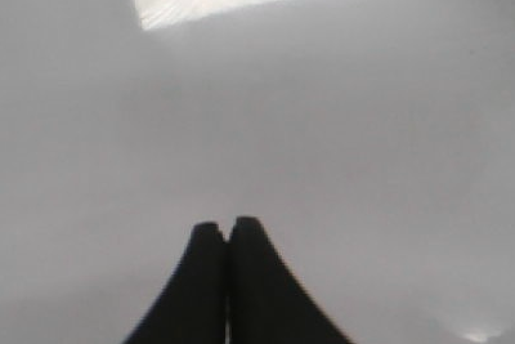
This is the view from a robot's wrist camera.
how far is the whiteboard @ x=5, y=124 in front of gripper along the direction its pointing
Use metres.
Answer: Roughly 0.084 m.
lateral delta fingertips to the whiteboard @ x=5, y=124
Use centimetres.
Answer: 6.9 cm to the left.
